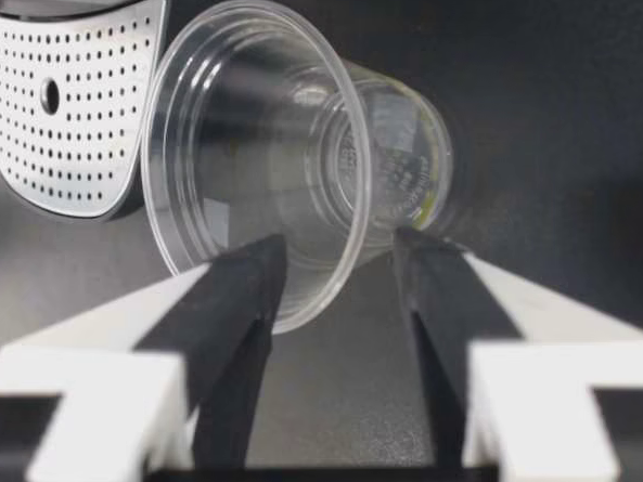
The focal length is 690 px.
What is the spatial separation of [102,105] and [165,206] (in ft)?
0.357

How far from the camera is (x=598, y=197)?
0.197 metres

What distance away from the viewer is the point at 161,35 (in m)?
0.276

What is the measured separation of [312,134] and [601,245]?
103mm

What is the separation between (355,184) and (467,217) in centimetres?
4.3

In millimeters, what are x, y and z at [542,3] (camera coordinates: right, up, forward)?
(64, 69, 202)

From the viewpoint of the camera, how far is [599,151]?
19.5 centimetres

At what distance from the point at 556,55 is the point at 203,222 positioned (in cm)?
12.3

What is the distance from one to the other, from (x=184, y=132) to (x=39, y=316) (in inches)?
10.31

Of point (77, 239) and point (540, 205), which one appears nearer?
point (540, 205)

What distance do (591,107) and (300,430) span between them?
0.550ft

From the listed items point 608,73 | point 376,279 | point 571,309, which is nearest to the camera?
point 571,309

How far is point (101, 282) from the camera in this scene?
0.381m

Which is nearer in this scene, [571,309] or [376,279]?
[571,309]

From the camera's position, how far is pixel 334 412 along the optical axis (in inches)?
10.61

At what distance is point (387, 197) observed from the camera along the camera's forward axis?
9.59 inches

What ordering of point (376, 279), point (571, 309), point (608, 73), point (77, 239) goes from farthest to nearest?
point (77, 239) > point (376, 279) > point (608, 73) > point (571, 309)

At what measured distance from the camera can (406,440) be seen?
24.7 cm

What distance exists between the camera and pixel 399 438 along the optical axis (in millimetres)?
249

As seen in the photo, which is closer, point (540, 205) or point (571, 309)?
point (571, 309)

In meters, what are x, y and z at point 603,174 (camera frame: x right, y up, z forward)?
(0.079, 0.019, 0.195)

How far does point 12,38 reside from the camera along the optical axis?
1.169 ft

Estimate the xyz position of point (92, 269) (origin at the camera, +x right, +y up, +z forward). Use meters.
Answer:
(-0.128, -0.016, 0.386)
